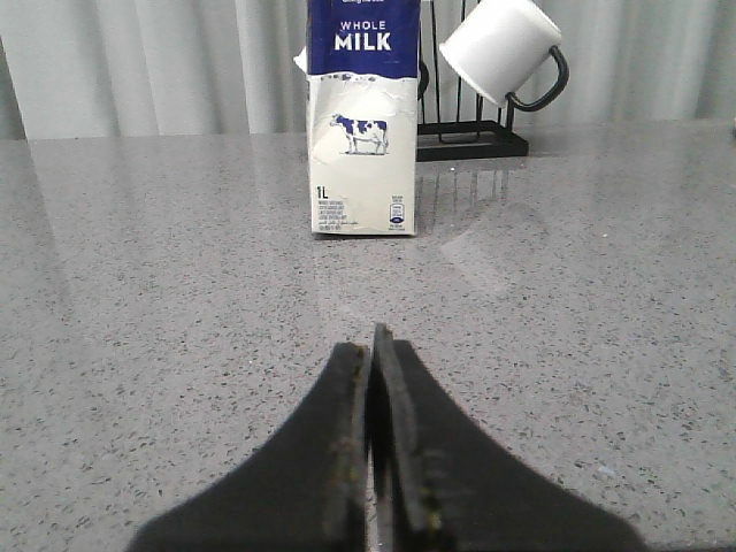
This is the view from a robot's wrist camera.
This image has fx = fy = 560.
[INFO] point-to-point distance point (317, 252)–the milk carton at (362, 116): 96 millimeters
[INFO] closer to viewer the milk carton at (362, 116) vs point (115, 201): the milk carton at (362, 116)
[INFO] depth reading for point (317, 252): 388 millimeters
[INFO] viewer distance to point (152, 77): 732 millimeters
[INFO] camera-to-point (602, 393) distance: 242 millimeters
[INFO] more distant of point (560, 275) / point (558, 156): point (558, 156)
